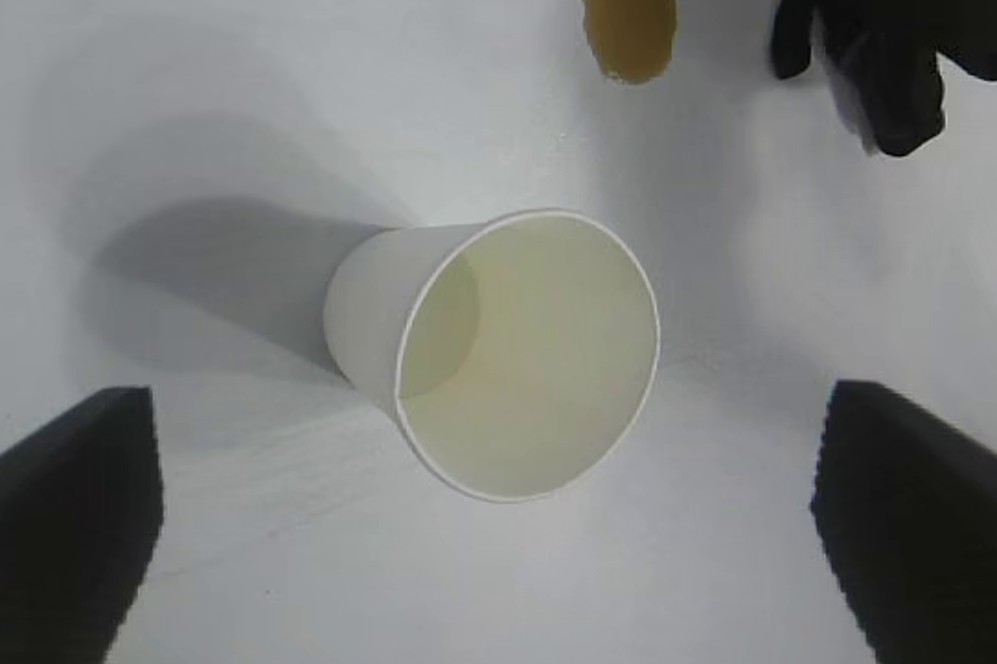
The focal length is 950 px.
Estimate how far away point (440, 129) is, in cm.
28.8
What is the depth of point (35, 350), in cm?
23.3
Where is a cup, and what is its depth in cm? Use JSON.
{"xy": [501, 335], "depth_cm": 28.9}
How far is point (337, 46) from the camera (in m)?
0.27
